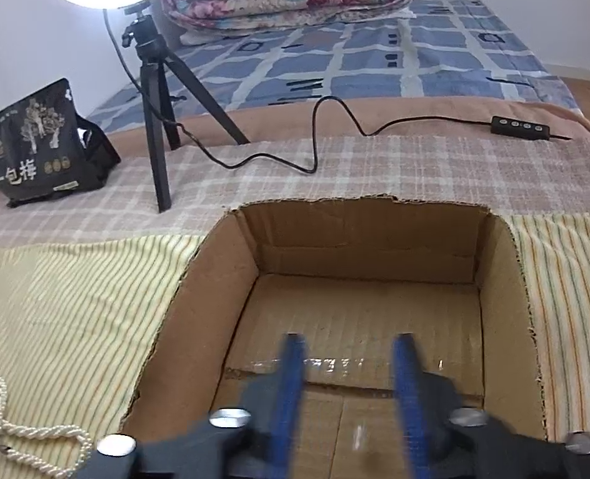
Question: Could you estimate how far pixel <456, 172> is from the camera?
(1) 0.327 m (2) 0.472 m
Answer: 1

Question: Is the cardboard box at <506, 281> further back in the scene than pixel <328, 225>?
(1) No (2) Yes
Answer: 1

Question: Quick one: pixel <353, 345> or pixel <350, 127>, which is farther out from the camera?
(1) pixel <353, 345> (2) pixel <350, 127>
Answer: 2

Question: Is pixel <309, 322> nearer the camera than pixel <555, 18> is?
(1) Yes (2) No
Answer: 1

